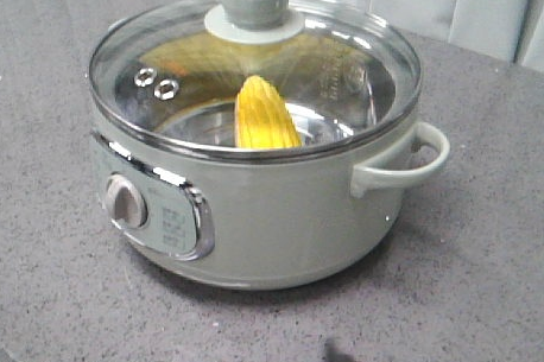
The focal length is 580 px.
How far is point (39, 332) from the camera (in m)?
0.42
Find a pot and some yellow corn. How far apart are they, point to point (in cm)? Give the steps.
Pot: pixel (226, 215), depth: about 36.7 cm
Yellow corn: pixel (263, 119), depth: about 44.8 cm
Difference in the image plane: about 8.2 cm
Depth difference = 44.8 - 36.7 = 8.1 cm
Total distance = sqrt(difference in the image plane^2 + depth difference^2) = sqrt(8.2^2 + 8.1^2) = 11.5 cm
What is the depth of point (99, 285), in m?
0.45
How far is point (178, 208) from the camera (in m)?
0.37
